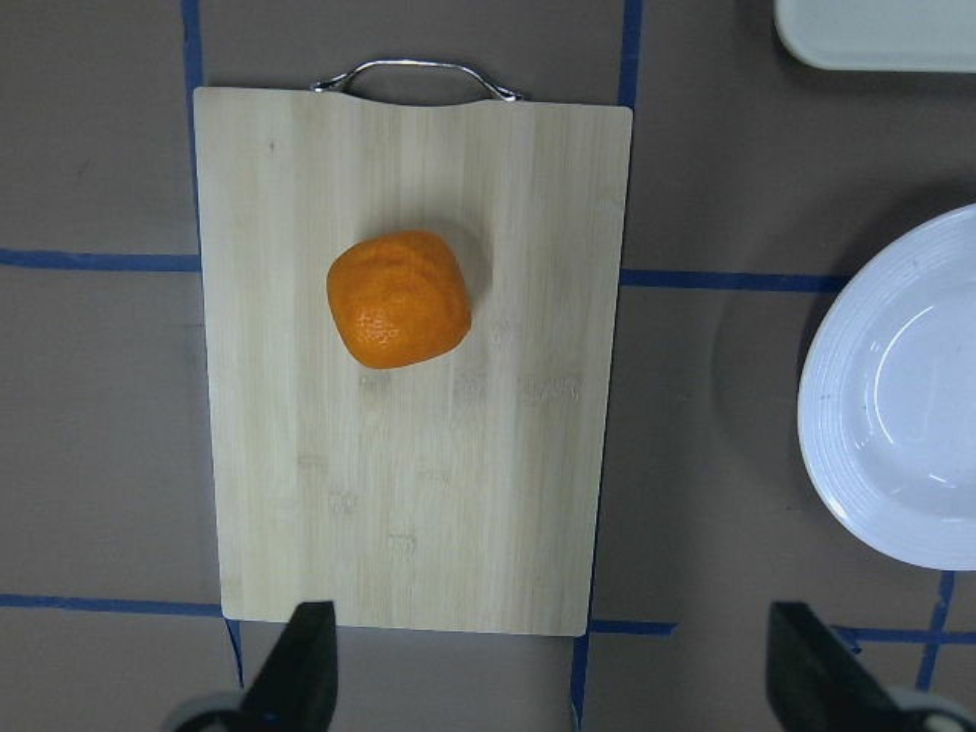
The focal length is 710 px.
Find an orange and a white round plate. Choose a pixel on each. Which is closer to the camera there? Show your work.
Orange: at (394, 285), depth: about 34.8 cm
White round plate: at (886, 412), depth: about 42.9 cm
Depths: 34.8 < 42.9
Closer to the camera: orange
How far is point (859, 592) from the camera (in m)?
0.472
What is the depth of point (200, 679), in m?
0.499
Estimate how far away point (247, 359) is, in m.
0.428
